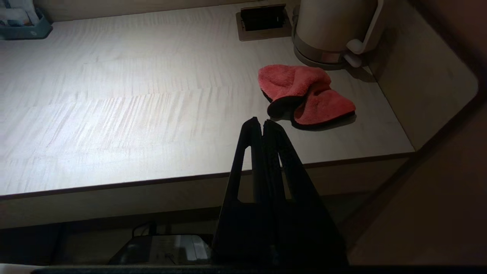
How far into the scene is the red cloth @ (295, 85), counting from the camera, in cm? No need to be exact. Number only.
43
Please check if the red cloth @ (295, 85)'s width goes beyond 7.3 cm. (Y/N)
Y
